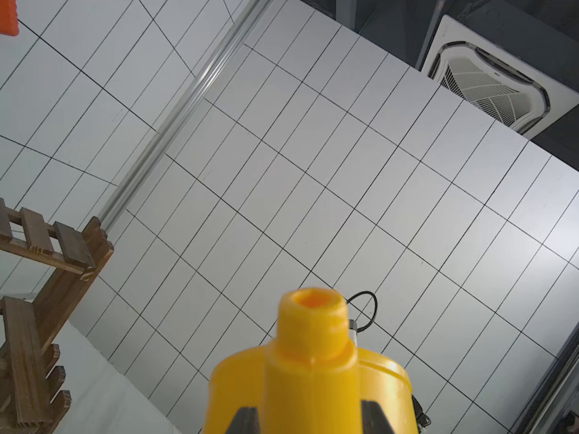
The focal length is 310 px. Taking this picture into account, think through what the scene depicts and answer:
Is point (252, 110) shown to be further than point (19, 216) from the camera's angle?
Yes

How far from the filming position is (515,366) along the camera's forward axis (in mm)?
598

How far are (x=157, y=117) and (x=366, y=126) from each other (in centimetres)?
48.0

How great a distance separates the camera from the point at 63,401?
0.329m

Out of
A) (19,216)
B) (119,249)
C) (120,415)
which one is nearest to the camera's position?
(19,216)

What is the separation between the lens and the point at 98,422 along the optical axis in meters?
0.529

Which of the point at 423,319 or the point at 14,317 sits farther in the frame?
the point at 423,319

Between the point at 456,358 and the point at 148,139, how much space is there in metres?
0.817

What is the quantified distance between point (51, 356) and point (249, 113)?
593 mm

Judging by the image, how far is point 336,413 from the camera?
0.060 meters

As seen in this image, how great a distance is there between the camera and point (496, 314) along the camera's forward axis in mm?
620

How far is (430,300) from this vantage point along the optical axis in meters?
0.647

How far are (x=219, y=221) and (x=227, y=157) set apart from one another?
0.480 feet

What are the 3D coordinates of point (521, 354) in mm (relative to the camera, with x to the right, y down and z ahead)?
(457, 255, 600)

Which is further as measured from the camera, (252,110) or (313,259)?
(252,110)

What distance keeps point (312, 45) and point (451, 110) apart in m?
0.349

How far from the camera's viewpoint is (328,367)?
0.062m

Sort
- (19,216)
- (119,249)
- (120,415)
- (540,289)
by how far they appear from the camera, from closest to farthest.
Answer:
(19,216), (120,415), (540,289), (119,249)

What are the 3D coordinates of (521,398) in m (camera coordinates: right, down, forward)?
(0.453, 0.333, 0.587)

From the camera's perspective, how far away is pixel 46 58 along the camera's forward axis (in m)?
0.514

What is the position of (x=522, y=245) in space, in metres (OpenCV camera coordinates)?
(0.474, 0.056, 0.634)

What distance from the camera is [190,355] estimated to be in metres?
0.713

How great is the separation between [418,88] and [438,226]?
0.292 metres
